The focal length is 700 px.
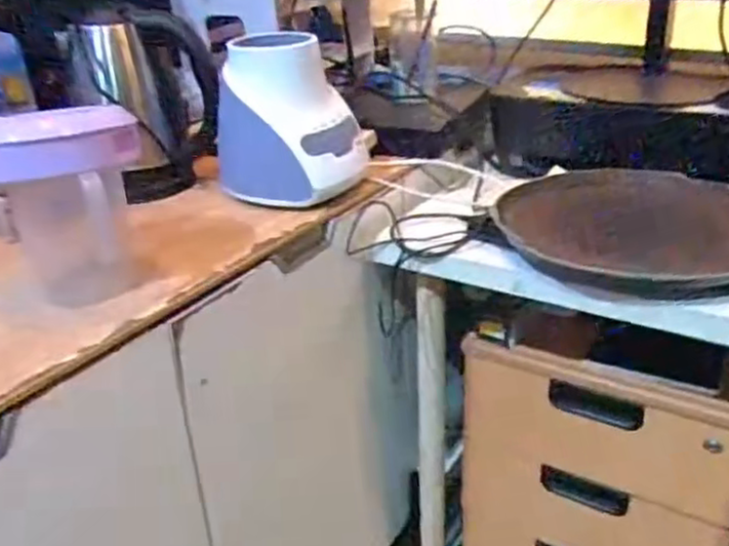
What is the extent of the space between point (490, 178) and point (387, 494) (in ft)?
1.805

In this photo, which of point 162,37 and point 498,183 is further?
point 498,183

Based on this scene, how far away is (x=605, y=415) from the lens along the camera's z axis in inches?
38.09

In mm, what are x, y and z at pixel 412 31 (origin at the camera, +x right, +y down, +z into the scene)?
(78, -393, 1140)

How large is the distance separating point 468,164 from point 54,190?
62.2 centimetres

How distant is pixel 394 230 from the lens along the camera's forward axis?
89.9cm

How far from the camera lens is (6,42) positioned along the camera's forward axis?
2.742 feet

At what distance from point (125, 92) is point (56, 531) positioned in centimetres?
52.1

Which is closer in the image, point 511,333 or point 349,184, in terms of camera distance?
point 349,184

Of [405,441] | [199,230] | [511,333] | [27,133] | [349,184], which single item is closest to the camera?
[27,133]

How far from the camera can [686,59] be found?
1082 millimetres

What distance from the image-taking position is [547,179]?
0.982 metres

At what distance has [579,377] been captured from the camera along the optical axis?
97.9cm

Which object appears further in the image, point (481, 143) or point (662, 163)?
point (481, 143)

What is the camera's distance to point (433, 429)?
1078mm

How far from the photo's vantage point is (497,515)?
1158 mm

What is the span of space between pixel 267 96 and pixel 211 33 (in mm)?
318

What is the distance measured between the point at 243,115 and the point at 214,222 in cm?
13.7

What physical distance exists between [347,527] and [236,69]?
27.83 inches

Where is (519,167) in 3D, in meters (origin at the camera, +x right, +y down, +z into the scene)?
(0.237, -0.162, 1.070)

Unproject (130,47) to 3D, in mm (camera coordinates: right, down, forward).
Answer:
(-292, -282, 875)

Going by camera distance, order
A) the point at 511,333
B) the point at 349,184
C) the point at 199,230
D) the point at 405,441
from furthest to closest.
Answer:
the point at 405,441 > the point at 511,333 > the point at 349,184 > the point at 199,230

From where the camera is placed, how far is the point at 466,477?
1.167 m
